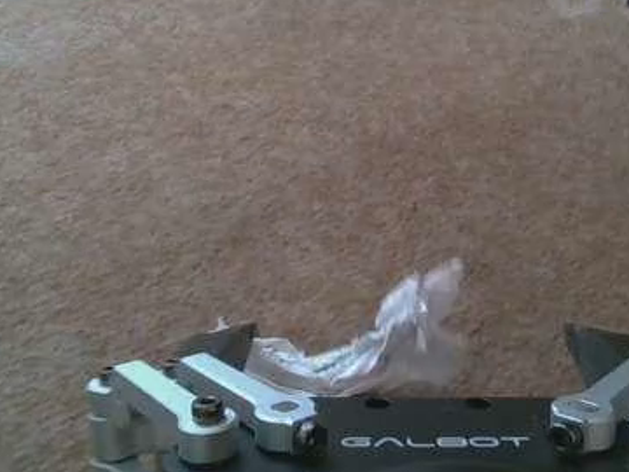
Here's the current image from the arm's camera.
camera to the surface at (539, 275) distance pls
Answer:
Roughly 259 millimeters.
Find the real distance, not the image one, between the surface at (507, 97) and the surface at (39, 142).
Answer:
Approximately 221 millimeters.
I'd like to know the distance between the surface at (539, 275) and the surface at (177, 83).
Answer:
195 millimeters or so.
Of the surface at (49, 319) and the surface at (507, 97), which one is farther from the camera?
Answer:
The surface at (507, 97).
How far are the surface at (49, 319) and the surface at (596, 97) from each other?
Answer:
Just about 270 millimeters.
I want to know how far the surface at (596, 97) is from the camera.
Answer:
Depth: 334 millimeters.
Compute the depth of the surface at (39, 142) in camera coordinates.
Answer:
Around 308 millimeters.
